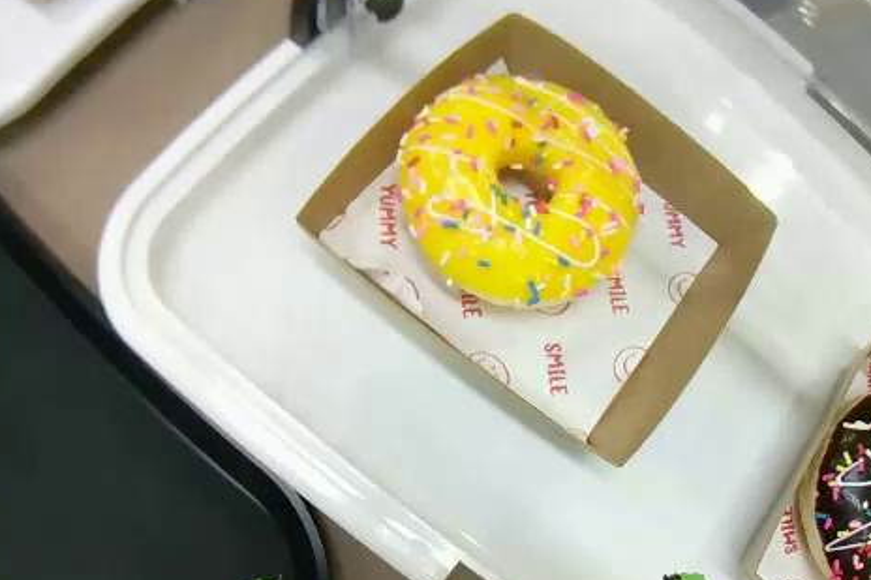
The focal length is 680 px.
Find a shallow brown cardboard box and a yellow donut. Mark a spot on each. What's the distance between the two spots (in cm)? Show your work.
Shallow brown cardboard box: at (678, 167), depth ≈ 26.9 cm
Yellow donut: at (535, 252), depth ≈ 23.1 cm
Difference across the image ≈ 7.5 cm
Depth difference = 26.9 - 23.1 = 3.8 cm
Total distance = √(difference across the image² + depth difference²) = √(7.5² + 3.8²) = 8.4 cm
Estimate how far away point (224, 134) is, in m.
0.231
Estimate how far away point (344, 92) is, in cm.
25.6
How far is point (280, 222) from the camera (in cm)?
24.5
